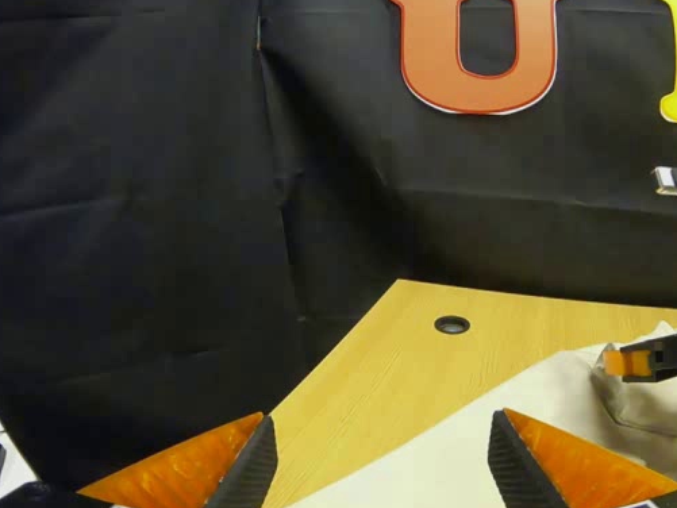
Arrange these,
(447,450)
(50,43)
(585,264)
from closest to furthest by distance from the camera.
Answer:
(447,450)
(50,43)
(585,264)

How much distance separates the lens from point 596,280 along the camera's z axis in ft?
2.218

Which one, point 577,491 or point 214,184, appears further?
point 214,184

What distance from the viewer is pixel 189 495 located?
90 mm

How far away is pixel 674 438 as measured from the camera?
289 mm

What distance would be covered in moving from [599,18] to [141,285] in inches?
37.24

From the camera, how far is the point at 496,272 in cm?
76.4

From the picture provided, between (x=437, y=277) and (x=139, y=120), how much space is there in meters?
0.638

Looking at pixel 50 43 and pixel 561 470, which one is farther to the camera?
pixel 50 43

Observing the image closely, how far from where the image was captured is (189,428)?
820mm

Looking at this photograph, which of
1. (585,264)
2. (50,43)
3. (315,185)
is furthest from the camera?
(315,185)

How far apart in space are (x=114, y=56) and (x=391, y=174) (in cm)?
55.9

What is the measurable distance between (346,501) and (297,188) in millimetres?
667

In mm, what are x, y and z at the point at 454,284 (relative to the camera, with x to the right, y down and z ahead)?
(224, 68, 813)

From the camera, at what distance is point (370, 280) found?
892mm

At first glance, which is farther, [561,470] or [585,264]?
[585,264]

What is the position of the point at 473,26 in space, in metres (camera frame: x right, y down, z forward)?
(0.224, -0.451, 0.628)

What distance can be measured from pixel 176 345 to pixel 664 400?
0.786 m

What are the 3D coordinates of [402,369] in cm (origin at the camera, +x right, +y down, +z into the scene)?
(7.5, 16.1, 50.6)

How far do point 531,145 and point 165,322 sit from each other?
2.433 ft

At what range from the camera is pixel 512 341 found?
0.539 meters

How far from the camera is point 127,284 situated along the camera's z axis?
69.9 centimetres

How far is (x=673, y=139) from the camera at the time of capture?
52.6 cm
